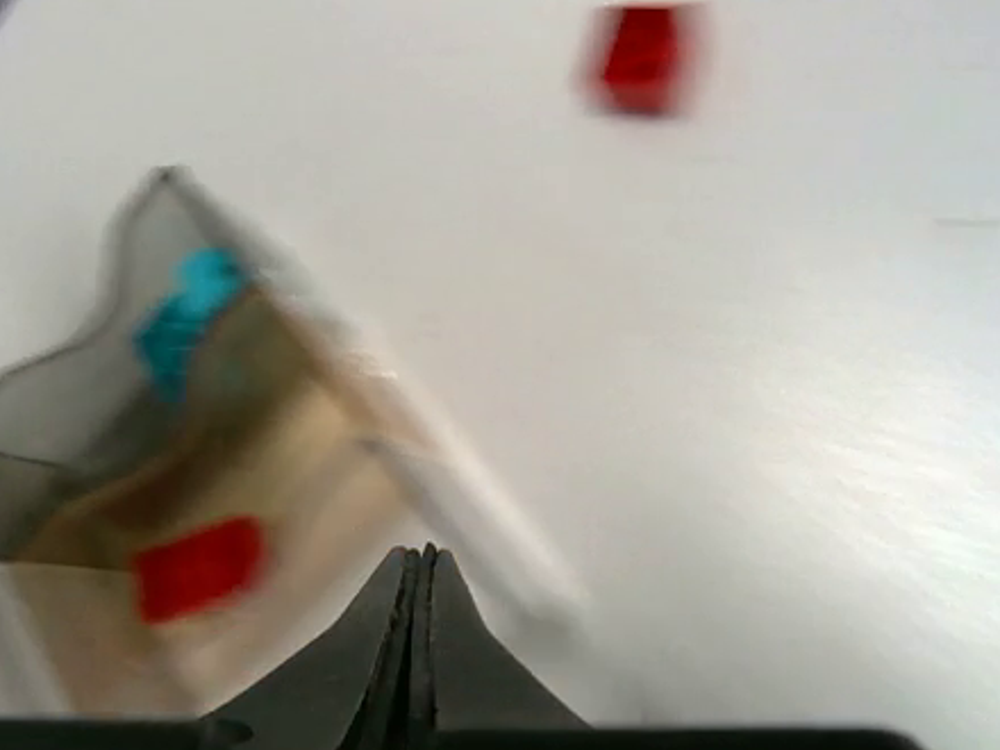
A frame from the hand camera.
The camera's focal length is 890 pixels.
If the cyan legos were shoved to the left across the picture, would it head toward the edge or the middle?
The edge.
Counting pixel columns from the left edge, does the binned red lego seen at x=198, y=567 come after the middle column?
No.
